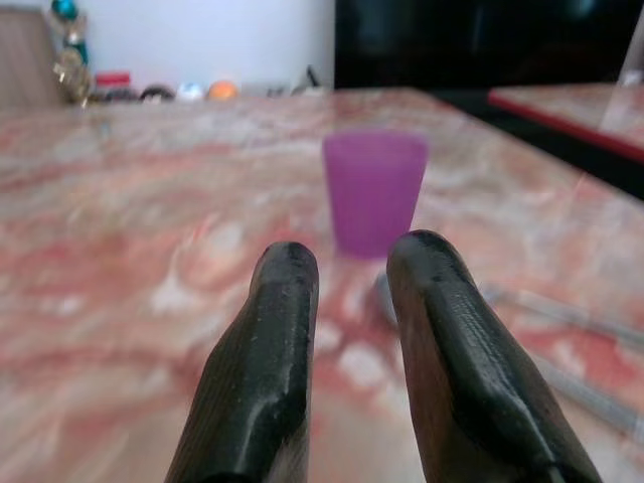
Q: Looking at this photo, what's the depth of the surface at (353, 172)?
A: About 261 millimeters.
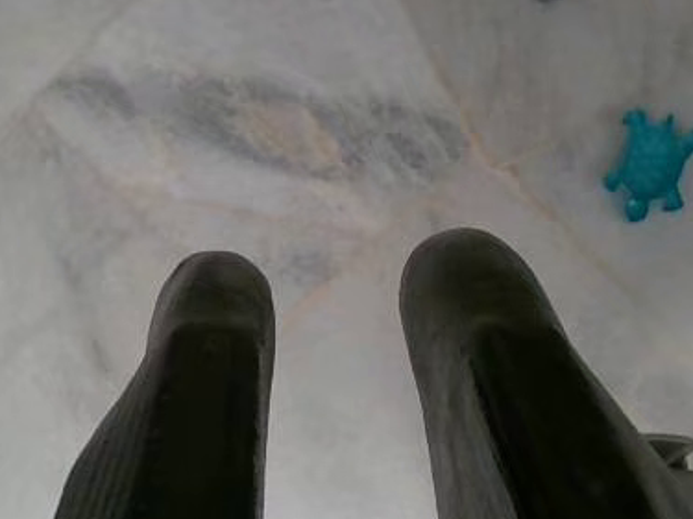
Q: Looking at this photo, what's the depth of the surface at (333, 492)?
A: About 654 millimeters.
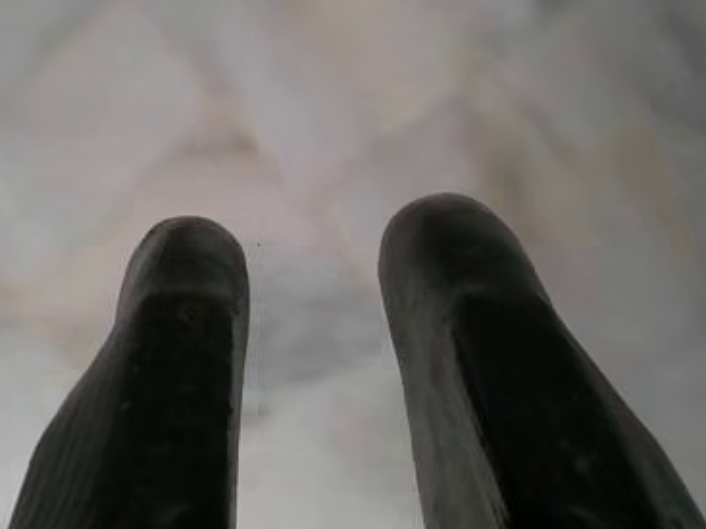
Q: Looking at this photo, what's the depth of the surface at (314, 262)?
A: About 675 millimeters.
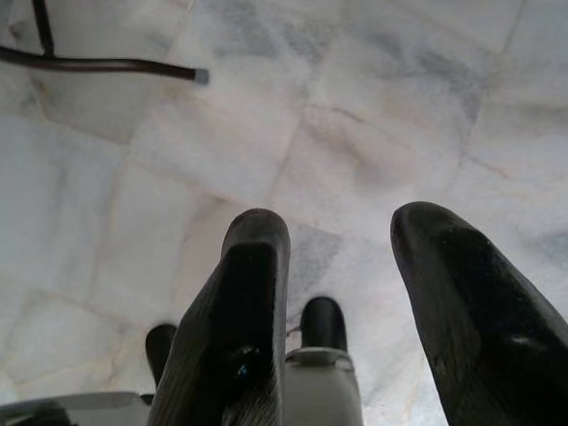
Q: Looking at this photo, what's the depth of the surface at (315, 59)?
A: About 683 millimeters.
